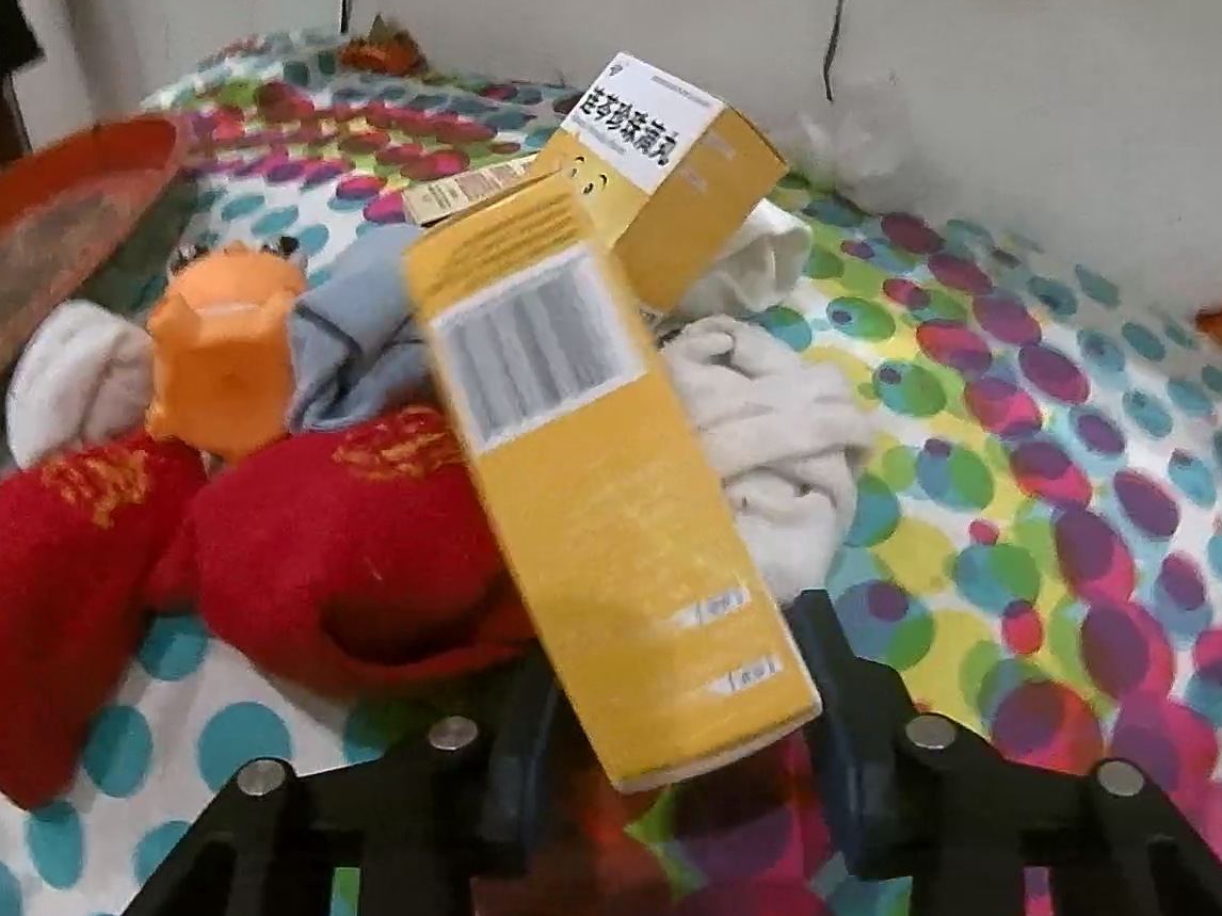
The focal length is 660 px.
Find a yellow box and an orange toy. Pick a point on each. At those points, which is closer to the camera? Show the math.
Yellow box: at (676, 657), depth ≈ 8.0 cm
Orange toy: at (220, 320), depth ≈ 12.1 cm
Depths: 8.0 < 12.1
Closer to the camera: yellow box
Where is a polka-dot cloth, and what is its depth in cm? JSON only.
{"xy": [1103, 546], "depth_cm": 16.0}
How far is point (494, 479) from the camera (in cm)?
8.4
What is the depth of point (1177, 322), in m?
0.25
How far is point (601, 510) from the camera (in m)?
0.08
